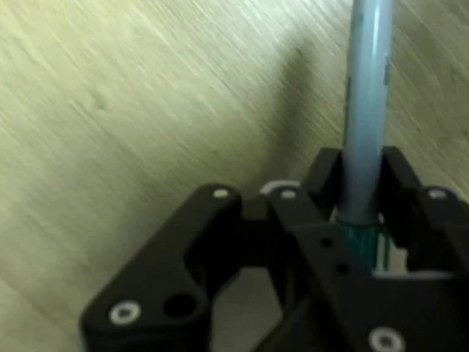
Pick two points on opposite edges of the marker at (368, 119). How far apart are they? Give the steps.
Real size ≈ 1.3 cm
Opposite edges: (345, 118), (384, 120)
Apparent size = √((384 − 345)² + (120 − 118)²) = 39 px
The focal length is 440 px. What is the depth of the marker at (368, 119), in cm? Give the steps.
Depth = focal length × real size ÷ apparent size = 440 × 1.3 ÷ 39 = 14.7 cm
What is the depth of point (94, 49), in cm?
24.4
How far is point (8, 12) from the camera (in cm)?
23.9
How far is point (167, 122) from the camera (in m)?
0.252
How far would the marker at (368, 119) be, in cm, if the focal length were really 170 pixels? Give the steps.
Depth = focal length × real size ÷ apparent size = 170 × 1.3 ÷ 39 = 5.7 cm
